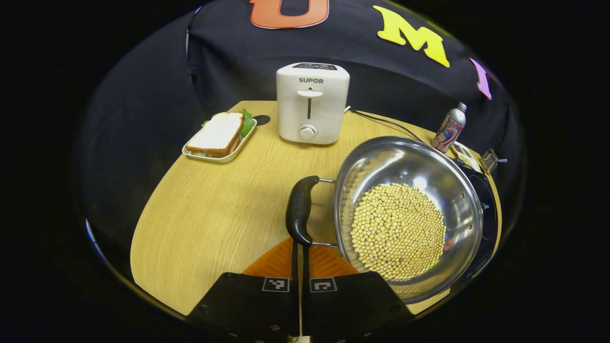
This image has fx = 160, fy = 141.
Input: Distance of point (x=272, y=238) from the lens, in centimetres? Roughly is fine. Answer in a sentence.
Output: From the viewpoint of this photo, point (x=272, y=238) is 17 centimetres away.
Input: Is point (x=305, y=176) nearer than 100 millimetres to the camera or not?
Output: no
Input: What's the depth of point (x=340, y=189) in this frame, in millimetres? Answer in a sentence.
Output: The depth of point (x=340, y=189) is 143 millimetres.
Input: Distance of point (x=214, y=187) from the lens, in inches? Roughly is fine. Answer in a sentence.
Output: From where the picture was taken, point (x=214, y=187) is about 8 inches away.
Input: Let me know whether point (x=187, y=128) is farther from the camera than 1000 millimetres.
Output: no
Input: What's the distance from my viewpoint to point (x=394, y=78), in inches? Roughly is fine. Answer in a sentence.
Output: Along the camera's viewing axis, point (x=394, y=78) is 14 inches out.
